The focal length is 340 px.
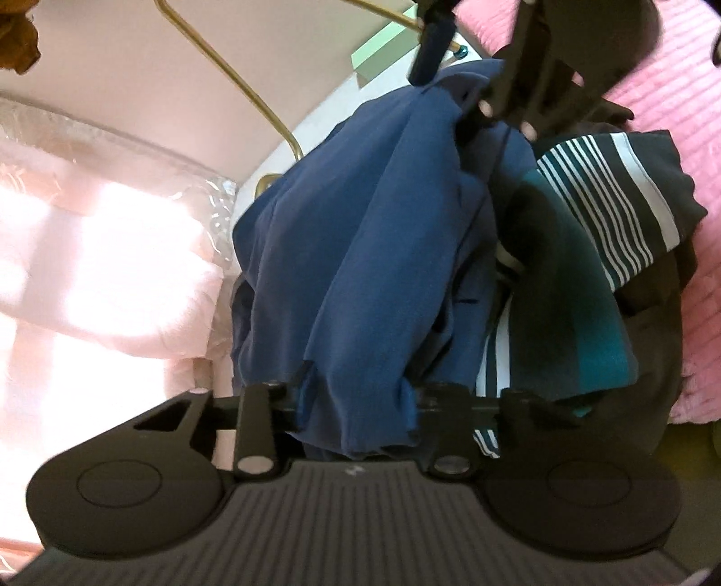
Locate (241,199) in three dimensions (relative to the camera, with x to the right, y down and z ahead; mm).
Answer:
(-371, -294, 1006)

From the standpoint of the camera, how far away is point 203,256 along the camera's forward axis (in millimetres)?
880

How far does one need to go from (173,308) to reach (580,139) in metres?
0.881

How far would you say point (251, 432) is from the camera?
7.2cm

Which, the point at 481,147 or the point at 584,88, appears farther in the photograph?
the point at 481,147

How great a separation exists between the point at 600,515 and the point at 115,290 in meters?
0.903

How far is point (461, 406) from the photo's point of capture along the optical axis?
0.287ft

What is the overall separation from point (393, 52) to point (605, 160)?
53.0cm

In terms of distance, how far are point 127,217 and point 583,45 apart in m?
0.965

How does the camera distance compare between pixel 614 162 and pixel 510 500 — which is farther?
pixel 614 162

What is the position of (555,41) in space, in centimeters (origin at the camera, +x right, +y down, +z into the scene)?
(9.2, -11.5, 10.3)

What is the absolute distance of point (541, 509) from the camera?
43mm

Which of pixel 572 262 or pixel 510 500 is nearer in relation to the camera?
pixel 510 500

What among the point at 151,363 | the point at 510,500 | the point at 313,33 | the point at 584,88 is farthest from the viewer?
the point at 151,363

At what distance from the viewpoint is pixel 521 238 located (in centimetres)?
21.0

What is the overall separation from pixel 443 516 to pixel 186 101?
0.965m

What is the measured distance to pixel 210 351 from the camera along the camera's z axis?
860 mm

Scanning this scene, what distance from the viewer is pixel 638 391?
20.4cm

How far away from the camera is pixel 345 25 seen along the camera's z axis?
1.816 ft

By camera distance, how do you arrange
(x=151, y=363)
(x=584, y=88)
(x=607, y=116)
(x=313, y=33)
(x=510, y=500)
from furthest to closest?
(x=151, y=363) → (x=313, y=33) → (x=607, y=116) → (x=584, y=88) → (x=510, y=500)

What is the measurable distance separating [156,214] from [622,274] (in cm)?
100.3

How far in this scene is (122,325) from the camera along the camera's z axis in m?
0.695

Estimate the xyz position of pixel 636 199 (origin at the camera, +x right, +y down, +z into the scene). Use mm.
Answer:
(227, -74, 195)
